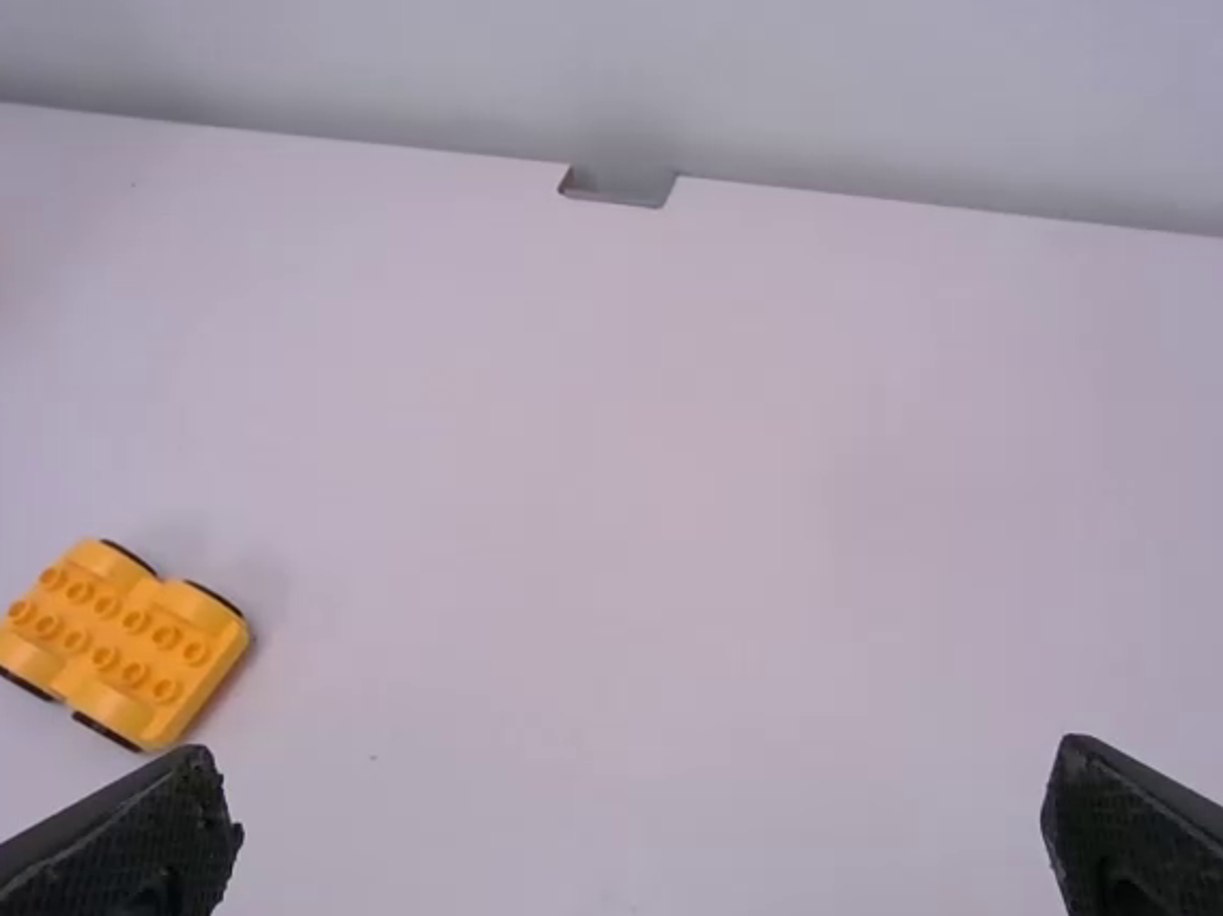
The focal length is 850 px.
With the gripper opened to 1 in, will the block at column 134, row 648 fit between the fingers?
no

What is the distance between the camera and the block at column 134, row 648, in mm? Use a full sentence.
In this image, the depth of the block at column 134, row 648 is roughly 312 mm.

